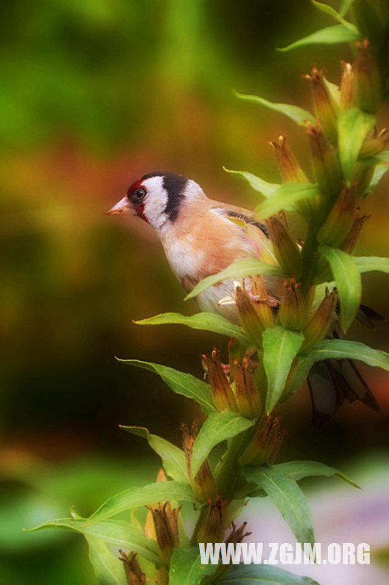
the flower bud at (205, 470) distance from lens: 413 mm.
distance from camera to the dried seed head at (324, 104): 366 mm.
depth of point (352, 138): 352 mm.
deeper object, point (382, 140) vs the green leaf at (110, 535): The green leaf at (110, 535).
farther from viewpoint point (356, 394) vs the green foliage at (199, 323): Point (356, 394).
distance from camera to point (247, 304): 395 mm.
